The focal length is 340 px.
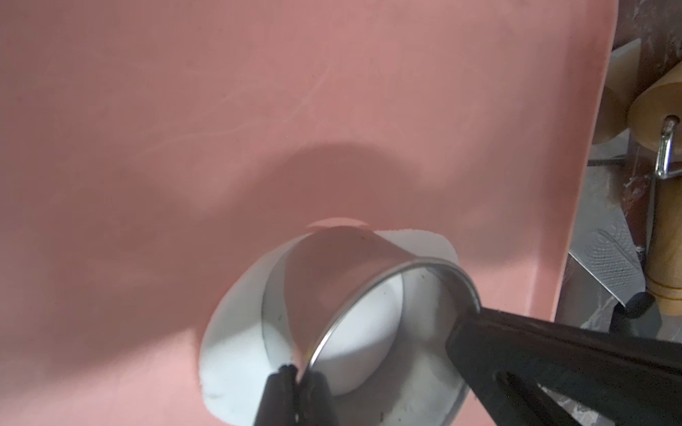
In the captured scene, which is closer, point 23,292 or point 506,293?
point 23,292

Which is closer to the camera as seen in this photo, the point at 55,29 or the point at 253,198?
the point at 55,29

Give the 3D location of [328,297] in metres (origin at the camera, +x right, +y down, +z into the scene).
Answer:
(-0.004, 0.021, 0.092)

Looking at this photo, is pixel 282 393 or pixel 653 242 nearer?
pixel 282 393

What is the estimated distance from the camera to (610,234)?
24.6 centimetres

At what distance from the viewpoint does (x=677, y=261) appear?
0.280m

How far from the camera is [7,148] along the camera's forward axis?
6.7 centimetres

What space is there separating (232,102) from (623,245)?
26.8 cm

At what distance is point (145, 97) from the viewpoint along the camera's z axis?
80 millimetres

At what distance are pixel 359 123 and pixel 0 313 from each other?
0.112m

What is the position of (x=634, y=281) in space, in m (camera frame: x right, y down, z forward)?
(0.185, 0.040, 0.248)

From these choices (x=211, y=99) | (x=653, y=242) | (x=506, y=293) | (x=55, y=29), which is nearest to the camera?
(x=55, y=29)

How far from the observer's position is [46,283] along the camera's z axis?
7.8cm

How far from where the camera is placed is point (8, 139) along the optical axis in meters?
0.067

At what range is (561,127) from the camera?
0.610 feet

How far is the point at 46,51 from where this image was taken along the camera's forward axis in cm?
6.7

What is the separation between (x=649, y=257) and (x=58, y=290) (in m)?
0.371

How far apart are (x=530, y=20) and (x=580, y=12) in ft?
0.110

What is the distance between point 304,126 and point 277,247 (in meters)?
0.038

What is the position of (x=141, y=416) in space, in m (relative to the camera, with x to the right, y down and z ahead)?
(-0.062, 0.059, 0.101)

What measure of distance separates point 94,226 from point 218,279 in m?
0.038

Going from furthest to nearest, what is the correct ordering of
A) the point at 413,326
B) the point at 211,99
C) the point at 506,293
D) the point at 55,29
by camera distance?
the point at 506,293
the point at 413,326
the point at 211,99
the point at 55,29

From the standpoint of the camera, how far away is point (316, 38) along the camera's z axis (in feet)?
0.334
